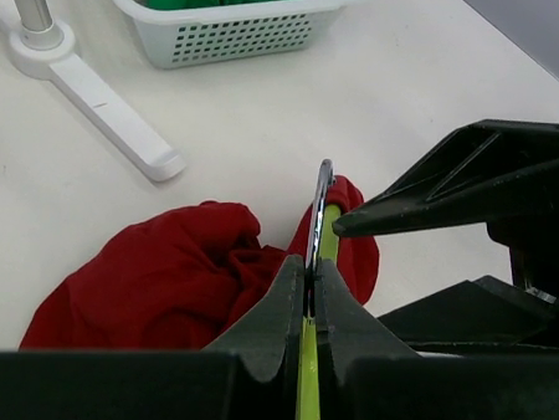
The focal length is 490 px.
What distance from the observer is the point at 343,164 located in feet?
1.66

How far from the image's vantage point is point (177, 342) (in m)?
0.32

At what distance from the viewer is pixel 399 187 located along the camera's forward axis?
0.21 m

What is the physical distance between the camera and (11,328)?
0.37 m

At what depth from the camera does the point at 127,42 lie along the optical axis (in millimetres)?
518

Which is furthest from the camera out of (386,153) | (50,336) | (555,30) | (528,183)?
(555,30)

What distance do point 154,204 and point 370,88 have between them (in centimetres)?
28.9

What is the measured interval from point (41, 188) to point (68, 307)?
0.388 feet

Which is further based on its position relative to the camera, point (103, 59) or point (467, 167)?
point (103, 59)

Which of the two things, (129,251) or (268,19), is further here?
(268,19)

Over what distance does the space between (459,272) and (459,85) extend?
26.6cm

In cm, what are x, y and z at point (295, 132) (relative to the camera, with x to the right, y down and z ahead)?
(1.7, -8.2, 51.1)

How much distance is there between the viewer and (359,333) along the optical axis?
8.6 cm

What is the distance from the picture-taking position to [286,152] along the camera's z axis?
0.50 m

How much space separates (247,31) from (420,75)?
0.790 ft

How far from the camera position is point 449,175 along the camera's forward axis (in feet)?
0.63

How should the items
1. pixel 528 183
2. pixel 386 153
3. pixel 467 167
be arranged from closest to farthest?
pixel 528 183 < pixel 467 167 < pixel 386 153

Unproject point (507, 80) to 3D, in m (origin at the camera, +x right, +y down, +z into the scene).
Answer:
(0.312, -0.178, 0.635)

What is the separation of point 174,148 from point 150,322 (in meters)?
0.20

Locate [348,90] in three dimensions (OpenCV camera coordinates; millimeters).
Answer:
(81, -140, 558)

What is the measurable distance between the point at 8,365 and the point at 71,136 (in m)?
0.46

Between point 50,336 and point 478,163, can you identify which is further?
point 50,336

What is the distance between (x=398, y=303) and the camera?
0.44 metres
